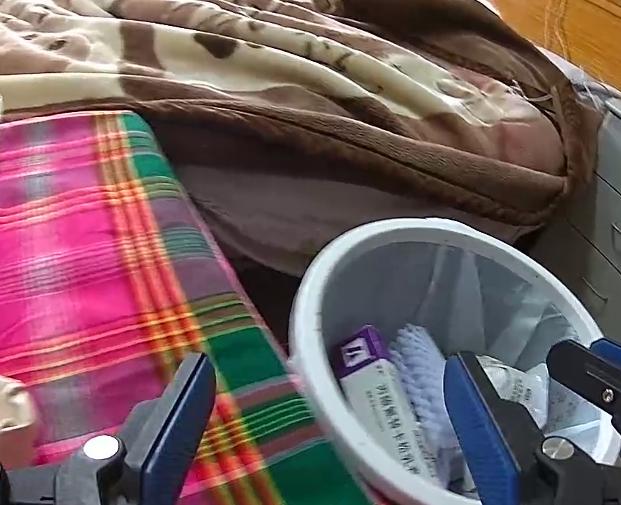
Input: Does the camera see point 578,172 from a shorter distance than point 566,251? Return a boolean.
Output: True
Input: By what amount is point 261,138 deeper than point 113,230? A rough figure will do. Spell it out.
Output: Eight inches.
Input: Of the two, point 289,82 and point 619,237, which is closest to the camera?
Output: Point 289,82.
